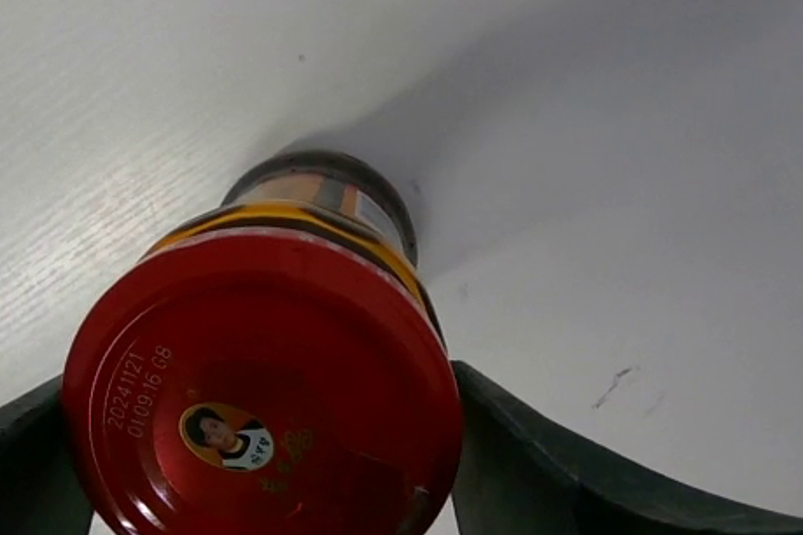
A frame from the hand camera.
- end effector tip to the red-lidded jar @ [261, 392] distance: 1.5 inches
